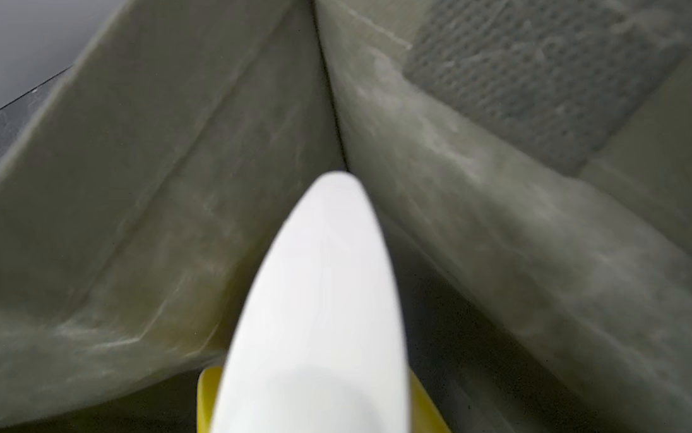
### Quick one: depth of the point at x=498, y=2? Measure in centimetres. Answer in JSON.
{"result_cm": 8.1}

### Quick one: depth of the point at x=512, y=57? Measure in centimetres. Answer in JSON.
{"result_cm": 8.4}

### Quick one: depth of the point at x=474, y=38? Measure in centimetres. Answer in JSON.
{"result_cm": 8.6}

